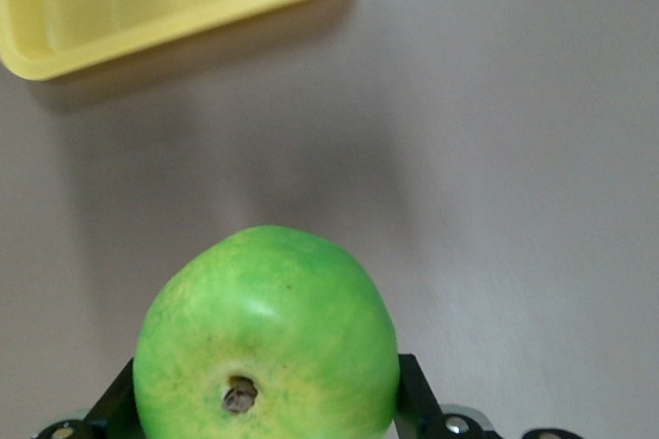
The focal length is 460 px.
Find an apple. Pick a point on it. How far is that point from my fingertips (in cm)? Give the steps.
Where the fingertips would meet: at (273, 369), depth ~ 16.4 cm
Apple: at (266, 377), depth ~ 11.6 cm
Ahead = object depth - fingertip depth = 11.6 - 16.4 = -4.8 cm
Right of the fingertips ~ 0.1 cm
Down from the fingertips ~ -1.5 cm
Total distance = sqrt(ahead**2 + right**2 + down**2) = sqrt((-4.8)**2 + 0.1**2 + (-1.5)**2) = 5.0 cm
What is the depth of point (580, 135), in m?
0.273
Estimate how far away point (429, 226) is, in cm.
29.0
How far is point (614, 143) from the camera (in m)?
0.269
